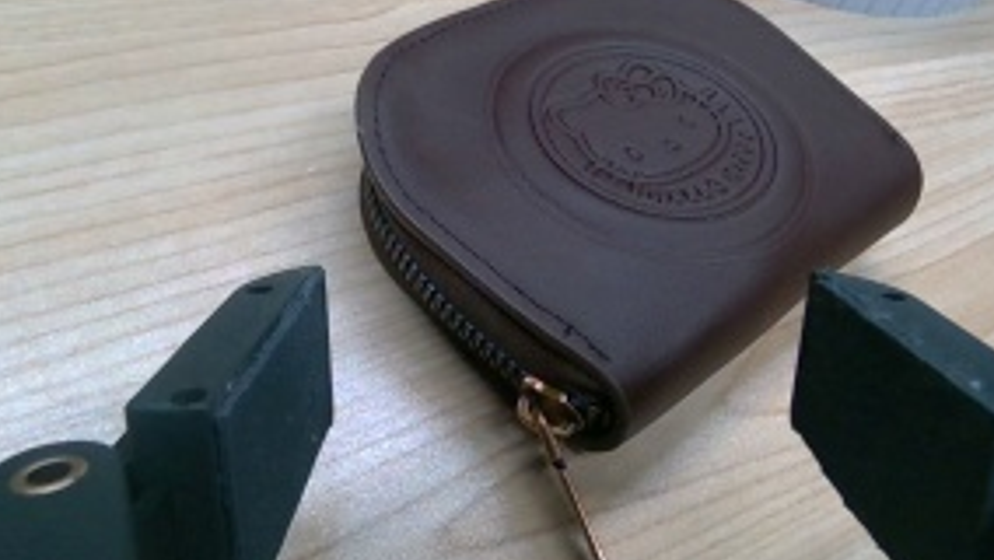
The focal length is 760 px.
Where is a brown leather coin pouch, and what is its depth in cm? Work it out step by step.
Position in the image: (631, 162)
Endpoints: (483, 5), (754, 339)
Apparent size = sqrt((754 - 483)^2 + (339 - 5)^2) = 430 px
Actual size ≈ 8.4 cm
Depth = focal length * actual size / apparent size = 760 * 8.4 / 430 = 14.8 cm
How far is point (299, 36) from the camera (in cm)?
18.4
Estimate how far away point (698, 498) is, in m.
0.13
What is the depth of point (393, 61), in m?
0.14
